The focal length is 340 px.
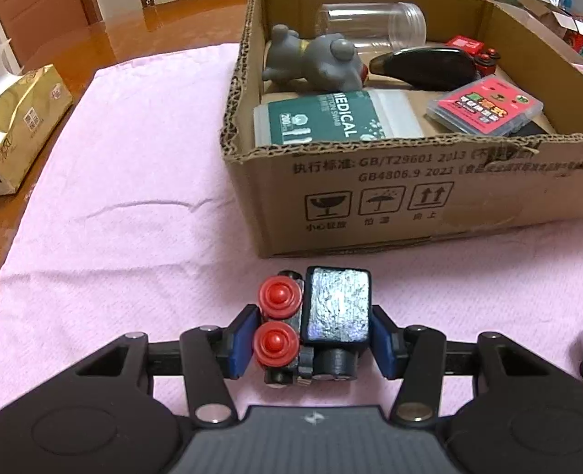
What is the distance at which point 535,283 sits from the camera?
16.3 centimetres

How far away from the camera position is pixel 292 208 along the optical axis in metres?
0.147

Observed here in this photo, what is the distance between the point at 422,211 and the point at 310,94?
0.426 ft

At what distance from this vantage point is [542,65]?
8.24 inches

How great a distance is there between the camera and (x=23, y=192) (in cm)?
23.2

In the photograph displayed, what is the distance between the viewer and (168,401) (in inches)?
5.68

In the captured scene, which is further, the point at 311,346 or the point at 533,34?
the point at 533,34

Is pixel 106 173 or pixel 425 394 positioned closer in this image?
pixel 425 394

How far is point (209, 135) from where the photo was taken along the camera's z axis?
242 millimetres

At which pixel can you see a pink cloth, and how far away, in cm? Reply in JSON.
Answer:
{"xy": [134, 198], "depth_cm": 21.4}

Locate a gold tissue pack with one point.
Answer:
(1, 129)

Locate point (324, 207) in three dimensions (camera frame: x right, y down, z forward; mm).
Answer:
(14, -13, 148)

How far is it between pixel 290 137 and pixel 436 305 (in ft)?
0.367

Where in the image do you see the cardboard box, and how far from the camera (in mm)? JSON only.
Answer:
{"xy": [433, 198], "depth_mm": 147}

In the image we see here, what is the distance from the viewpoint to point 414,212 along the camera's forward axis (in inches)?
6.14

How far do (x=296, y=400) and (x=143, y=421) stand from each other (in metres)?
0.102

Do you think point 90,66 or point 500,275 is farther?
point 90,66

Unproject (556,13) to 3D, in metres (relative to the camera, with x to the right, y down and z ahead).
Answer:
(2.212, -1.911, 1.735)

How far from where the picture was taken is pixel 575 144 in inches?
4.58

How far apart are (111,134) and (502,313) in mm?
317
